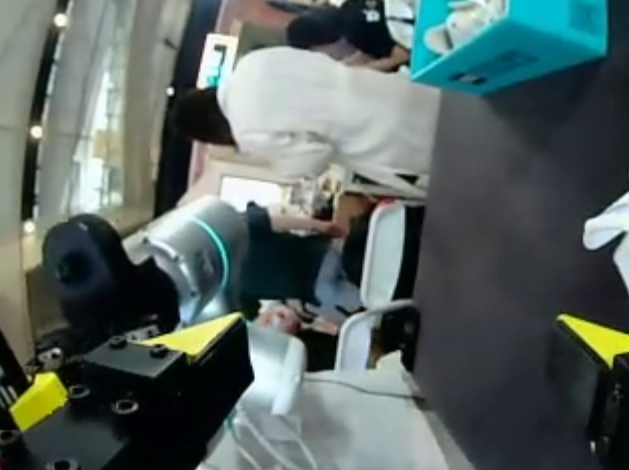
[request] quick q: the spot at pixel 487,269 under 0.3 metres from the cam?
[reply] no
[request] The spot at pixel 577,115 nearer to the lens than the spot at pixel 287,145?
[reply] yes
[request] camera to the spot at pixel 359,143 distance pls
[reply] The distance from the camera to the spot at pixel 359,143 comes out to 1.32 metres.
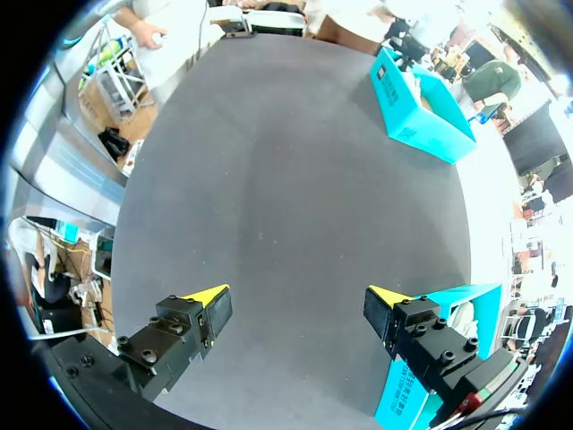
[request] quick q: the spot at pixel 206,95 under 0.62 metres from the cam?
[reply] yes
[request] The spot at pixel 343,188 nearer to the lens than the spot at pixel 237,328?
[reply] no
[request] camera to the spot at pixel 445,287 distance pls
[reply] The distance from the camera to the spot at pixel 445,287 comes out to 0.37 metres.
